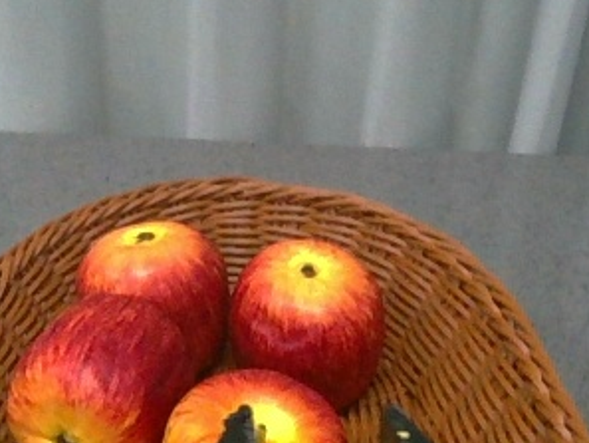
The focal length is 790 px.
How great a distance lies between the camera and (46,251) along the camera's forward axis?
36.9 cm

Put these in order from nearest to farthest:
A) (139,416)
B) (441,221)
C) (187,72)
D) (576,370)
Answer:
(139,416) < (576,370) < (441,221) < (187,72)

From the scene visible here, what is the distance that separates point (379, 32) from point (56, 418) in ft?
1.401

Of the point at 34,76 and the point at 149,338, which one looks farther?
the point at 34,76

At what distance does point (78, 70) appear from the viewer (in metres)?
0.637

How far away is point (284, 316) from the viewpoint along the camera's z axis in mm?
324

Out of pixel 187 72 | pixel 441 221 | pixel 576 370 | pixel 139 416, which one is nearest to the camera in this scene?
pixel 139 416

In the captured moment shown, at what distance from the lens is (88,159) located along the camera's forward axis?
1.972 feet

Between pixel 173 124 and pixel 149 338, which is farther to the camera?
pixel 173 124

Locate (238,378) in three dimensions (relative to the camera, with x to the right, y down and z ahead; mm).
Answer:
(-20, 56, 280)

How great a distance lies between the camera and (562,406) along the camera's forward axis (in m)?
0.290

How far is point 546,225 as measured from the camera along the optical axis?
548 mm

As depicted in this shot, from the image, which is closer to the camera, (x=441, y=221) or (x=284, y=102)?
(x=441, y=221)

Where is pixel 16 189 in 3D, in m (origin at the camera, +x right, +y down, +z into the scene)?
(-0.197, -0.023, 0.549)

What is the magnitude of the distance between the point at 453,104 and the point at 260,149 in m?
0.164

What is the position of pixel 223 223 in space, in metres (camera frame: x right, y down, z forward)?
(-0.038, 0.001, 0.419)

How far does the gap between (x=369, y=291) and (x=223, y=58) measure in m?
0.327

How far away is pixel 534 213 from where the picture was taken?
56.2 cm

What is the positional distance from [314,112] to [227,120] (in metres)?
0.076

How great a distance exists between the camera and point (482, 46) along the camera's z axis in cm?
64.3

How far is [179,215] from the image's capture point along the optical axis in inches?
16.24

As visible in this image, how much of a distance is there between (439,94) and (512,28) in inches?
2.87

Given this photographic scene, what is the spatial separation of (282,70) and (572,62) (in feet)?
0.730
